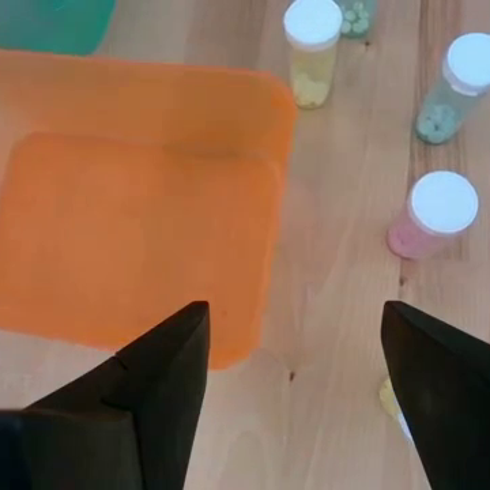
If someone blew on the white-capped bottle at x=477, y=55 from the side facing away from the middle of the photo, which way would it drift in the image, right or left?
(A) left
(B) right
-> (A)
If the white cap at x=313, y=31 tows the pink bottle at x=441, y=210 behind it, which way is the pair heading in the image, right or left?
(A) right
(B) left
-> (B)
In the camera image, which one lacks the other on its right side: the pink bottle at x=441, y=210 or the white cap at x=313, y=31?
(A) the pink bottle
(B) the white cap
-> (A)
